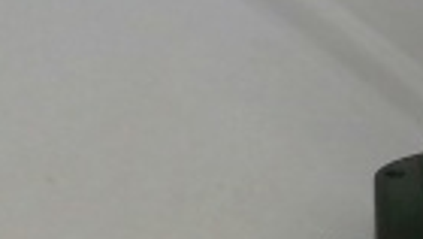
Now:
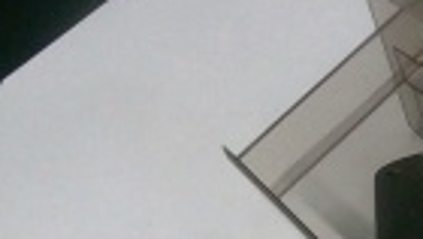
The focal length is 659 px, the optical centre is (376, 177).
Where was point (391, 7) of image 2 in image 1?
out of view
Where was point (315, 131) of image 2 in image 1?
out of view
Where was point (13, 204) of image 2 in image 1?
out of view
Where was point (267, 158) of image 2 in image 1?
out of view
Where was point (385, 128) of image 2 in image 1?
out of view
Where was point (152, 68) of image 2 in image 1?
out of view
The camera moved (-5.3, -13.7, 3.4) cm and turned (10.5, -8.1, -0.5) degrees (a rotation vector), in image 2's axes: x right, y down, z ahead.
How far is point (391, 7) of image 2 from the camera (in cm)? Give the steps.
In image 1: out of view, so can't triangulate
Depth by eye ≈ 20.6 cm
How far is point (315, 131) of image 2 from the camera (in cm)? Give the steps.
In image 1: out of view, so can't triangulate
Depth by eye ≈ 21.9 cm
